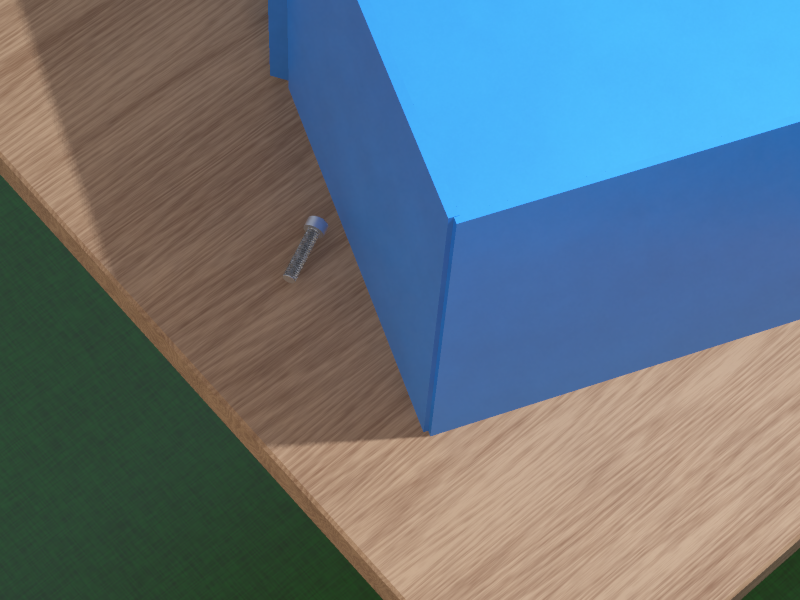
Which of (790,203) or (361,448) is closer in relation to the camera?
(790,203)

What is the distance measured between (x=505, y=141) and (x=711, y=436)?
10.68 inches

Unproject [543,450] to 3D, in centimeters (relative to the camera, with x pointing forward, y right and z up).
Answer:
(116.3, 7.6, -8.0)

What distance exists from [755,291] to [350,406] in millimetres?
223

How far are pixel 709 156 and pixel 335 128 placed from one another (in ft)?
0.801

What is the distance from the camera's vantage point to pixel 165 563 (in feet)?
5.865

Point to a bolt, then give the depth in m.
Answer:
(307, 243), 1.203 m

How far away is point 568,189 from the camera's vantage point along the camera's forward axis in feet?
3.163

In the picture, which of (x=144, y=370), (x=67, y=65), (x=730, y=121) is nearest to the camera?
(x=730, y=121)

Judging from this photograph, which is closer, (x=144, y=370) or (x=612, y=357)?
(x=612, y=357)

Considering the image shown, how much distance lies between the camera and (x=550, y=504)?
1149 millimetres

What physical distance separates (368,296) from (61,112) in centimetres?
21.0

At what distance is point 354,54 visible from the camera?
104.8cm

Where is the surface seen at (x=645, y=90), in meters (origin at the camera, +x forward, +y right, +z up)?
(0.989, 0.111, 0.095)

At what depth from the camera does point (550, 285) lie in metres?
1.047

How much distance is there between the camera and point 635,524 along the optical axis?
1.146m

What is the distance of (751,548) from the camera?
1142mm

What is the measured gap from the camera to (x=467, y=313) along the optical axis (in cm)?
104.2
